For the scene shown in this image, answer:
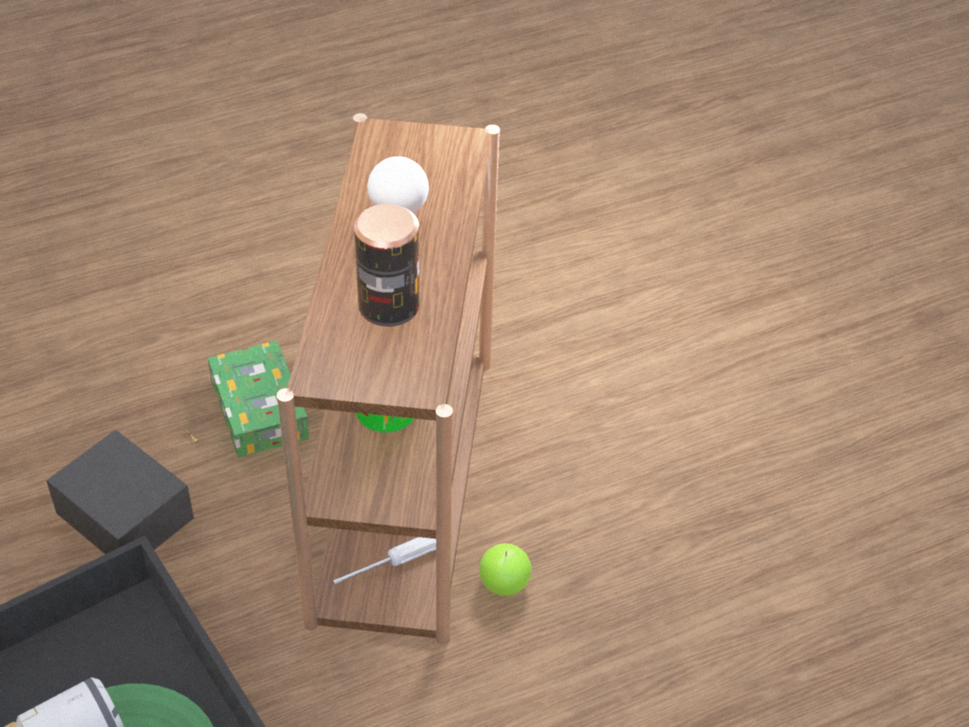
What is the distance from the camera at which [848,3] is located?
278.6 cm

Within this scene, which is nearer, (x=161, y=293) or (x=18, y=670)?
(x=18, y=670)

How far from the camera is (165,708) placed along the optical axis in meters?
1.743

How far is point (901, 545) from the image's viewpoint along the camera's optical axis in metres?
1.948

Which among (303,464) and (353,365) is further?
(303,464)

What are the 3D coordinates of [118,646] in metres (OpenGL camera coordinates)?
(-0.442, -0.342, -1.815)

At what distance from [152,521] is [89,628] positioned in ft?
0.492

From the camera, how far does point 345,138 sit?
2.486 m

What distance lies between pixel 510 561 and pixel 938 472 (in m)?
0.618

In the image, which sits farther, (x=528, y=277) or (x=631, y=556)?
(x=528, y=277)

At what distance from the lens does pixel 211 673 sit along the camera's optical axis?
1.775 metres

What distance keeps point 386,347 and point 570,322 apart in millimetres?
669

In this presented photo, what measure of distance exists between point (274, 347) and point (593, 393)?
1.479ft

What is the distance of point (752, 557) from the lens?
1.929 metres

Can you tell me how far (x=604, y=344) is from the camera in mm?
2180

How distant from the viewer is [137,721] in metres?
1.741

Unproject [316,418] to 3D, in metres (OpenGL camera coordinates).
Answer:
(-0.232, -0.075, -2.072)
